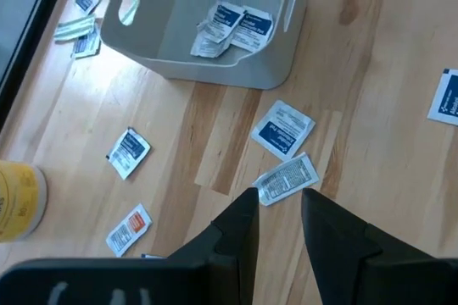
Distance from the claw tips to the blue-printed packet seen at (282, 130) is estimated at 179 mm.
